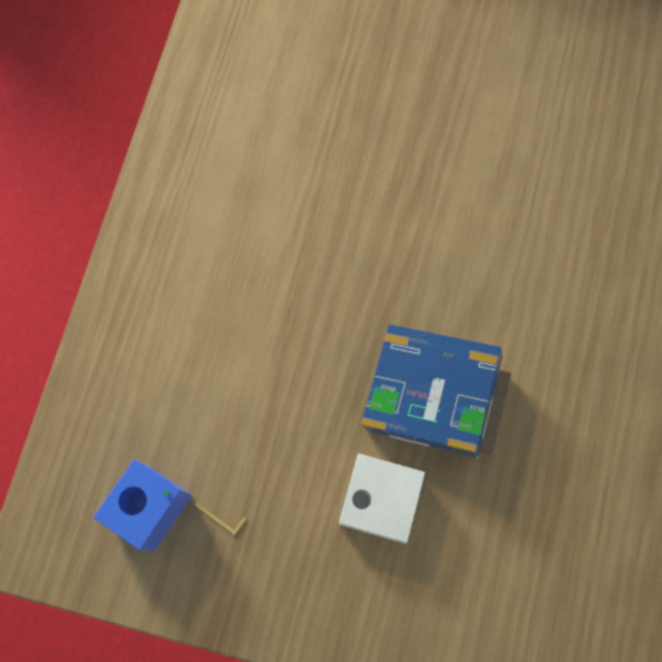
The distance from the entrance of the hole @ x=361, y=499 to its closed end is 3.3cm.
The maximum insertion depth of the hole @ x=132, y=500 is 3.4cm.
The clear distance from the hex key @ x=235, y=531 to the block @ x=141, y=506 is 0.7cm.
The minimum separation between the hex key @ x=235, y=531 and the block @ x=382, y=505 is 9.0cm.
